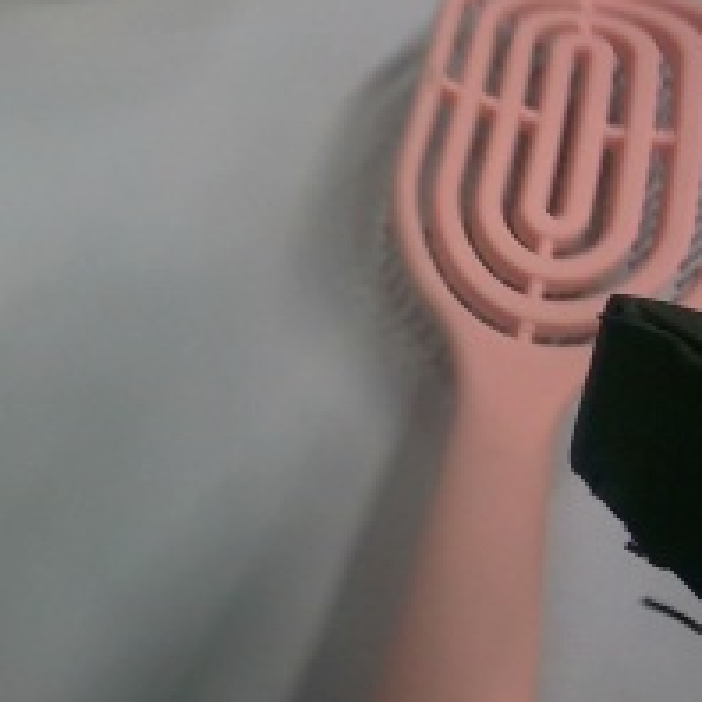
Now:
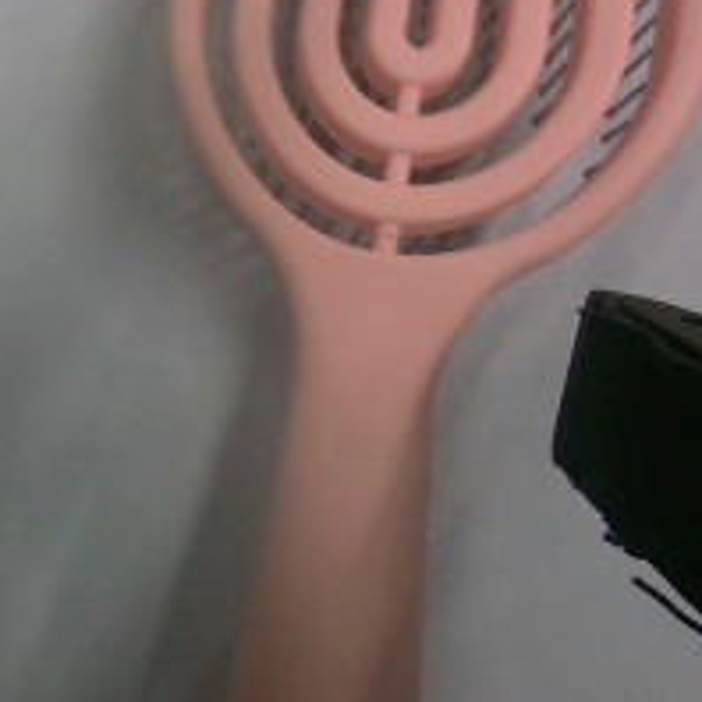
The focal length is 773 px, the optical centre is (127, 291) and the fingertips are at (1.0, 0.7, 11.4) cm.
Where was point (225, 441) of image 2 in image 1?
[382, 481]
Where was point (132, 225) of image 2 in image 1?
[326, 315]
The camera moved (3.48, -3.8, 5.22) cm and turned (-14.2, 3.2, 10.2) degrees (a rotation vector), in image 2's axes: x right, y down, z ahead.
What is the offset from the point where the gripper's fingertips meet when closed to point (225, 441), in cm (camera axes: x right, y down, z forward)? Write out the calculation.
Same point in image 1: (382, 481)
Lens distortion: small
Corrected for the turn = (382, 481) rotated by (14.2, -3.2, -10.2) degrees = (342, 243)
Parallax in y = 243 − 441 = -198 px
Pixels from centre = 243 − 291 = -48 px
Depth = (focal length × move down − pixels from centre × move ahead) ÷ parallax = (773 × (-3.8) − (-48) × 5.22) ÷ (-198) = (-2937.4 − (-250.56)) ÷ (-198) = -2686.84 ÷ (-198) = 13.6 cm
Right of the camera = (x − centre x) × depth ÷ focal length = (225 − 127) × 13.6 ÷ 773 = 1.7 cm
Down from the camera = (y − centre y) × depth ÷ focal length = (441 − 291) × 13.6 ÷ 773 = 2.6 cm
From the fingertips = (right, down, depth) − fingertips = (1.7, 2.6, 13.6) − (1.0, 0.7, 11.4) = (0.7, 1.9, 2.2) cm
If I closed now, would that point be between the fingertips? no
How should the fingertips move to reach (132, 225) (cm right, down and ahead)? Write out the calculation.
Same point in image 1: (326, 315)
Lens distortion: small
Corrected for the turn = (326, 315) rotated by (14.2, -3.2, -10.2) degrees = (269, 90)
Parallax in x = 269 − 132 = 137 px
Pixels from centre = 269 − 127 = 142 px
Depth = (focal length × move right − pixels from centre × move ahead) ÷ parallax = (773 × 3.48 − 142 × 5.22) ÷ 137 = (2690.04 − 741.24) ÷ 137 = 1948.8 ÷ 137 = 14.2 cm
Right of the camera = (x − centre x) × depth ÷ focal length = (132 − 127) × 14.2 ÷ 773 = 0.1 cm
Down from the camera = (y − centre y) × depth ÷ focal length = (225 − 291) × 14.2 ÷ 773 = -1.2 cm
From the fingertips = (right, down, depth) − fingertips = (0.1, -1.2, 14.2) − (1.0, 0.7, 11.4) = (-0.9, -1.9, 2.8) cm
If I closed now, would that point be between the fingertips? no
